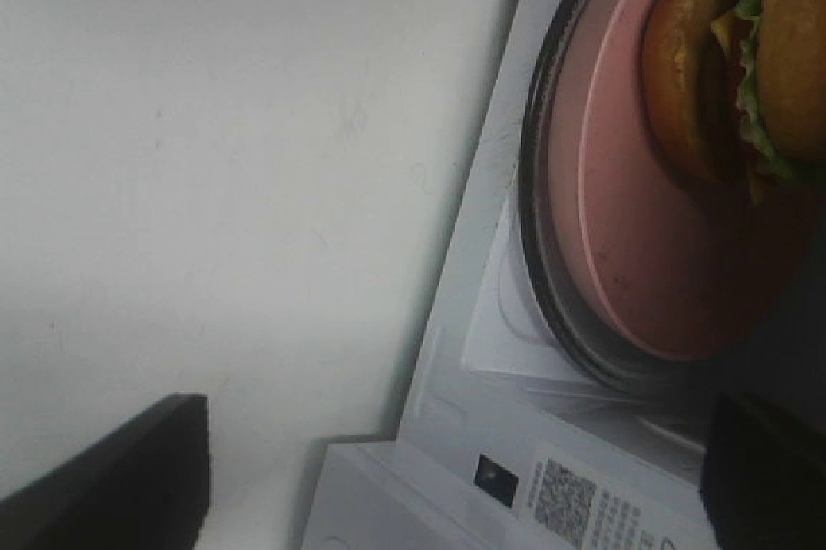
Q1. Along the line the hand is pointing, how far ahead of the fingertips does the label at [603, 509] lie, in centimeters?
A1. 6.1 centimeters.

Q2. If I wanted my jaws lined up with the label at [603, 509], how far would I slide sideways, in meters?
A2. Right: 0.042 meters.

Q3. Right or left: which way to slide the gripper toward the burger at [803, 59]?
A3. Right.

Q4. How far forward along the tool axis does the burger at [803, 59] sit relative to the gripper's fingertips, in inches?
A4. 7.0 inches.

